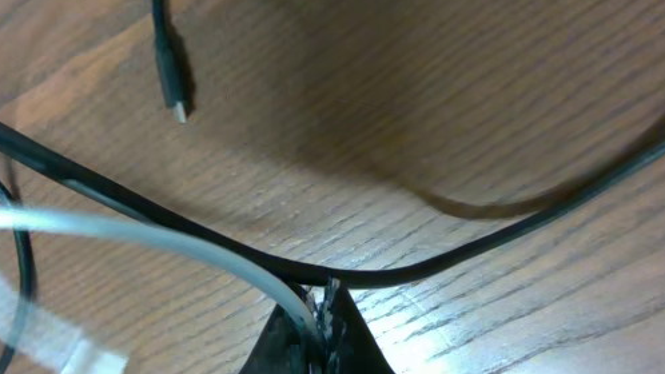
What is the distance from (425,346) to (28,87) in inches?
7.38

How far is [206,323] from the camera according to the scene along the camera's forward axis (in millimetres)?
172

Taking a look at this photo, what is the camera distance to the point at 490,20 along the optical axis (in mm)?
142

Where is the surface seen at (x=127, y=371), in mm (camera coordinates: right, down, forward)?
(-86, 78, 180)

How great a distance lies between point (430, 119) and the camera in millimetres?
149

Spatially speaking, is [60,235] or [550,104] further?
[60,235]

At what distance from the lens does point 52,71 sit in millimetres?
167

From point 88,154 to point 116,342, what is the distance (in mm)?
80

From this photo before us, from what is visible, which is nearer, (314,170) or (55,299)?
(314,170)

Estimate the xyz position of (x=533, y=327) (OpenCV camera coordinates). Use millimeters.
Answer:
(68, 48, 154)

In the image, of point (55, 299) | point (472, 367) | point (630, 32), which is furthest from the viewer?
point (55, 299)

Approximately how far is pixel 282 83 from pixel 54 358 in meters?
0.156

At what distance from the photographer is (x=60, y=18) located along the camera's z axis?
0.164m

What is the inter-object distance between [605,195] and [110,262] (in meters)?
0.185

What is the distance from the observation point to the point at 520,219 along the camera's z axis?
0.150 m

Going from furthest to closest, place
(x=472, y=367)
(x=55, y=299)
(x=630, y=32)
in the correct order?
(x=55, y=299) > (x=472, y=367) > (x=630, y=32)

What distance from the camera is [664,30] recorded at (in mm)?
136

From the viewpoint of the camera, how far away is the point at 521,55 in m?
0.143

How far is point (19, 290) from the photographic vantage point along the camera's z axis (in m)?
0.183

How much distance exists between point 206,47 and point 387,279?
0.108m

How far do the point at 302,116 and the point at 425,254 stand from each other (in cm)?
6.5

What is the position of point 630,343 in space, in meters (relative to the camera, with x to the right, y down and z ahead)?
(0.098, 0.051, 0.150)

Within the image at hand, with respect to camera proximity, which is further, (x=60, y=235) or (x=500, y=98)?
(x=60, y=235)
